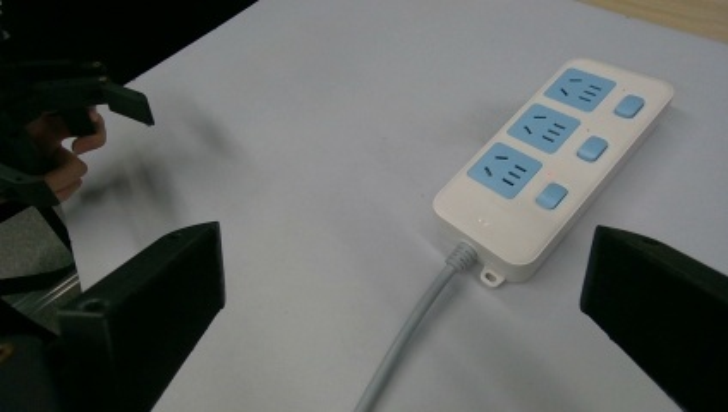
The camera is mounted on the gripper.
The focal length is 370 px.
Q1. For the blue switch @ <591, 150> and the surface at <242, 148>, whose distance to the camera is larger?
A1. The surface at <242, 148>

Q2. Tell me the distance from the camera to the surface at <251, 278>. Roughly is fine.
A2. 28 cm

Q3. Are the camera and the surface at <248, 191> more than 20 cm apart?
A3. Yes

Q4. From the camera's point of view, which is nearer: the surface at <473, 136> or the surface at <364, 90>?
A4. The surface at <473, 136>

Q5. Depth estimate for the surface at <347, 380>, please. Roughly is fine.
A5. 22 cm

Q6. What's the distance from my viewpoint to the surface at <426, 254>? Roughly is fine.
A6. 25 cm

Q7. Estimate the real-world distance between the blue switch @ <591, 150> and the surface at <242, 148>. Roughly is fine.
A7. 29 cm

